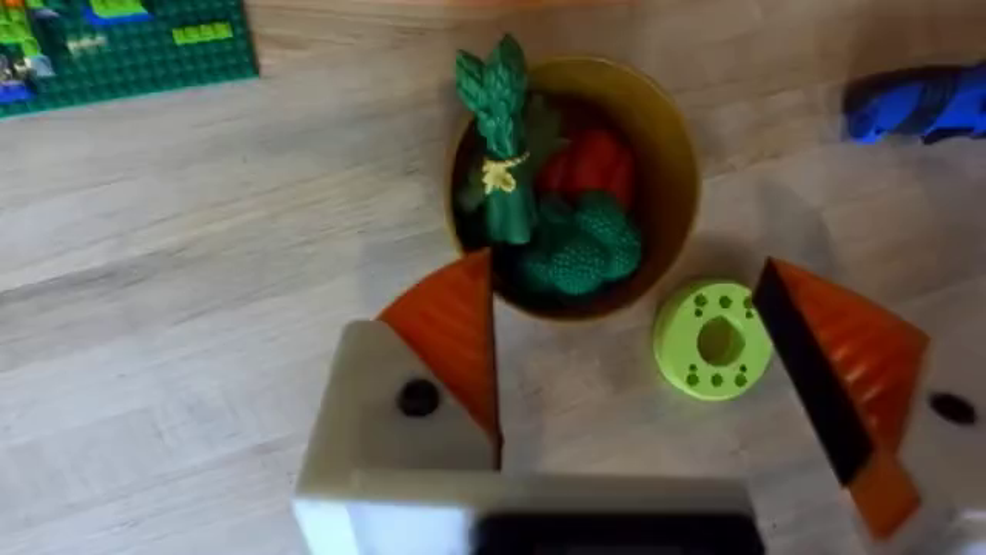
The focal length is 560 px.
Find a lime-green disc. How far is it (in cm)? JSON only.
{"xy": [714, 347], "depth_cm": 41.6}
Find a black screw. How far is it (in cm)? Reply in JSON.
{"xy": [419, 398], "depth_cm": 11.9}
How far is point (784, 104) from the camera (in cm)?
42.8
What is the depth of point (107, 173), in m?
0.344
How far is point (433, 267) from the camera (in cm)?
38.0
